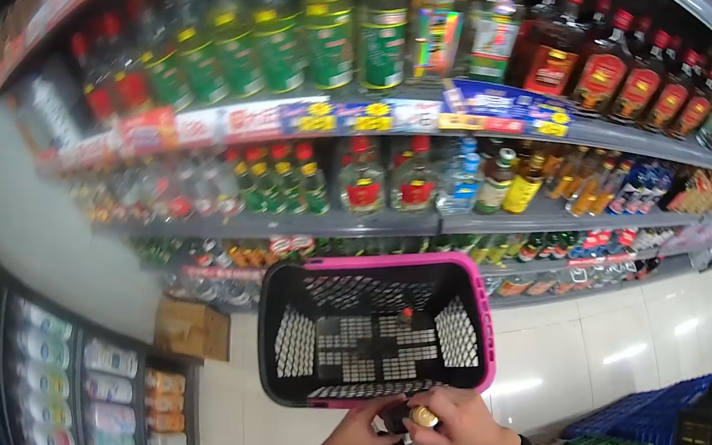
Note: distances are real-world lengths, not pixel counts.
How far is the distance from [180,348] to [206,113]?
3.497 feet

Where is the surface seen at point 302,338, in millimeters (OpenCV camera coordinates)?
(-184, 375, 945)

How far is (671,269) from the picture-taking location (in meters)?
1.051

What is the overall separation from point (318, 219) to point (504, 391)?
126.7cm

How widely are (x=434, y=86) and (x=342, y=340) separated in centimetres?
91.9

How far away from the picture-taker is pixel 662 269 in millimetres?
1091

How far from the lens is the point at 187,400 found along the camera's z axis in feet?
3.567

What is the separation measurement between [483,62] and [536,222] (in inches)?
20.25

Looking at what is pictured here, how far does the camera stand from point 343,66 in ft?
1.353

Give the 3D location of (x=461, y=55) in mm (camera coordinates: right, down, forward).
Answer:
(153, -261, 402)

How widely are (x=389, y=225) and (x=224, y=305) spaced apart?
2.955ft

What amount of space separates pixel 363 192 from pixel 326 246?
395mm

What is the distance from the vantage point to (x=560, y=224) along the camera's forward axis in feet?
2.383

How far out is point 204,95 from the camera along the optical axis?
16.63 inches

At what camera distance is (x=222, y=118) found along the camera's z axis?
442 millimetres

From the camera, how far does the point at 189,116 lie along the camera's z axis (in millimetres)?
441

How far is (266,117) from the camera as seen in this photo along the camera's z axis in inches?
17.57

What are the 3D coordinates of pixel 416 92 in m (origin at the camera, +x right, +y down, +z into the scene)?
(0.094, -0.216, 0.467)
